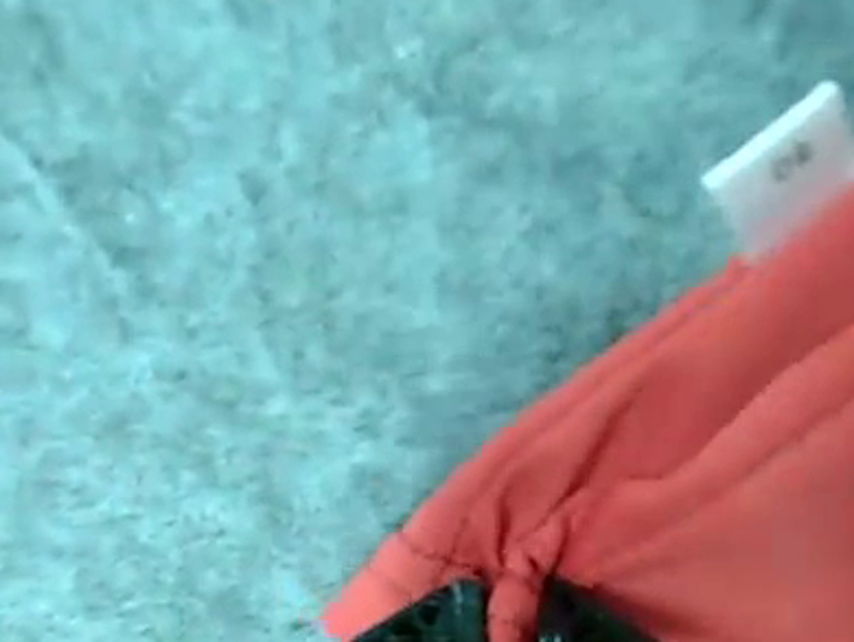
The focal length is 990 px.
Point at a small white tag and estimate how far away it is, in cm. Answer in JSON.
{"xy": [806, 156], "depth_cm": 10.6}
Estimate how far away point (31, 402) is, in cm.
11.7
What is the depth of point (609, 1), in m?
0.102
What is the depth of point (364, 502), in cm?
12.2
